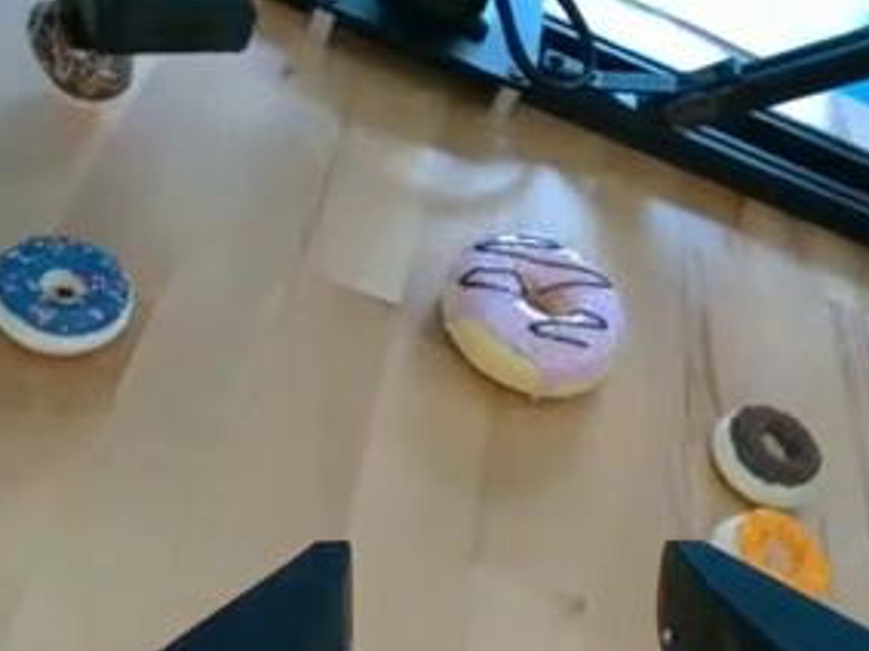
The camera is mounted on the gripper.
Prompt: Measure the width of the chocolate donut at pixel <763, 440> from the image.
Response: 4.7 centimetres

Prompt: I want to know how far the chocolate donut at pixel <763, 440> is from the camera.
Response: 44.3 centimetres

